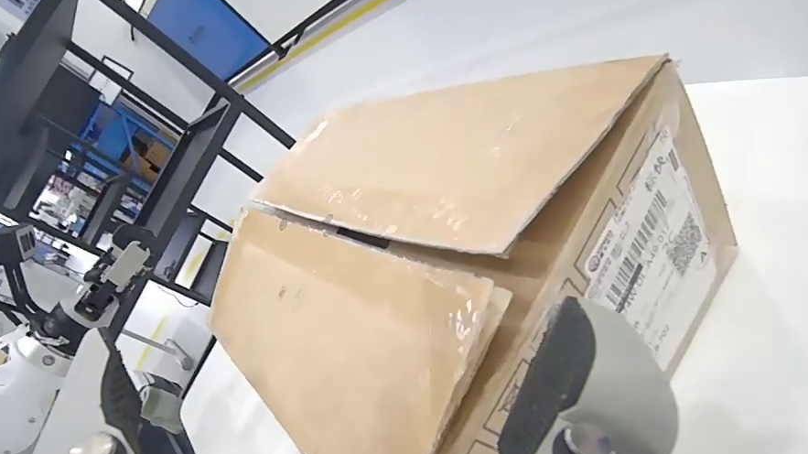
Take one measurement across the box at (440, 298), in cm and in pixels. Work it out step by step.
True size ≈ 26.1 cm
Edge pixels: (295, 442), (674, 69)
Size in pixels = sqrt((674 - 295)^2 + (442 - 69)^2) = 532 px
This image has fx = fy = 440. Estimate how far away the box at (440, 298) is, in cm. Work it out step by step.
Distance = focal length * true size / size in pixels = 440 * 26.1 / 532 = 21.6 cm
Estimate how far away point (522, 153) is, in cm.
20.5
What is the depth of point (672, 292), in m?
0.23
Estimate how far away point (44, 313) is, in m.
0.45
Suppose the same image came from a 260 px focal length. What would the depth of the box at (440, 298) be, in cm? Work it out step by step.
Distance = focal length * true size / size in pixels = 260 * 26.1 / 532 = 12.8 cm
